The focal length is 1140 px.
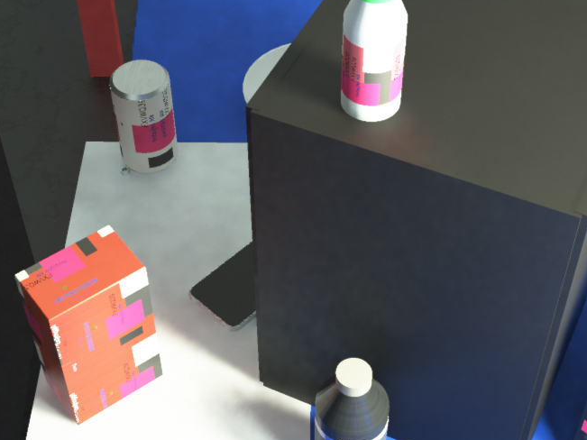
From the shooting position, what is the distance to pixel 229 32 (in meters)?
1.485

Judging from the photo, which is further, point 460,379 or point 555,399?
point 555,399

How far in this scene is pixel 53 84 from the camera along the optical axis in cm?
271.5

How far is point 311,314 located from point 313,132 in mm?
221

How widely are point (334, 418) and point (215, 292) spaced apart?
26.9cm

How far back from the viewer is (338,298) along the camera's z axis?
0.964m

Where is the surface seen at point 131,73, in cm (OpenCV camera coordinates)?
(-17.9, -16.1, 124.9)

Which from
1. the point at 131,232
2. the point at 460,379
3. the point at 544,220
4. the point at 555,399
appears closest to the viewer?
the point at 544,220

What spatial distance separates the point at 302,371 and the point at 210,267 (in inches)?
7.96

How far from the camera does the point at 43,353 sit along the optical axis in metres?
1.065

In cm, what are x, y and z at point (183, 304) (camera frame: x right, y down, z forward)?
(-11.5, 8.8, 119.1)

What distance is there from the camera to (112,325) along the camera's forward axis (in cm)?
102.7

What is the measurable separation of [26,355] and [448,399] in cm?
131.6

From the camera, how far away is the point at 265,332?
1052 mm

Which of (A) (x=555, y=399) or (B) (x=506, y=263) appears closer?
(B) (x=506, y=263)

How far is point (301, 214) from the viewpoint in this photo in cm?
90.6

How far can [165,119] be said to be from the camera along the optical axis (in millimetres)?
1265

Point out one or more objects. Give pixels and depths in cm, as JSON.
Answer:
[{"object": "can", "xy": [144, 115], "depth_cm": 124.4}, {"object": "bottle", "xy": [352, 407], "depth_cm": 95.7}, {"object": "box", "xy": [92, 323], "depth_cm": 100.7}]
